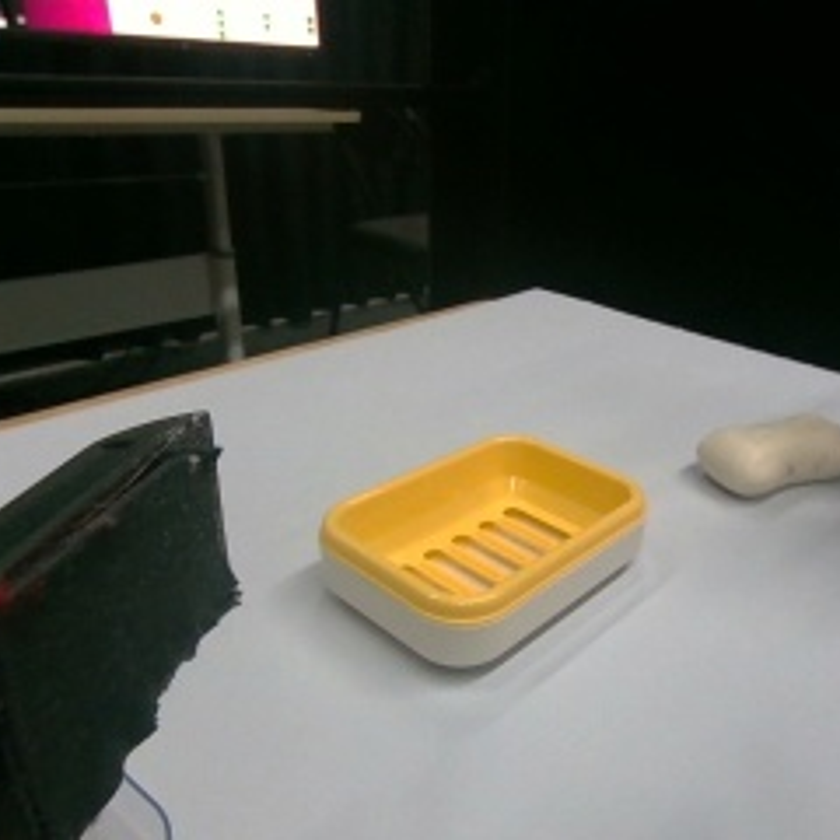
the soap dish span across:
13 cm
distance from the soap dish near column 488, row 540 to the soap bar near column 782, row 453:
17 cm
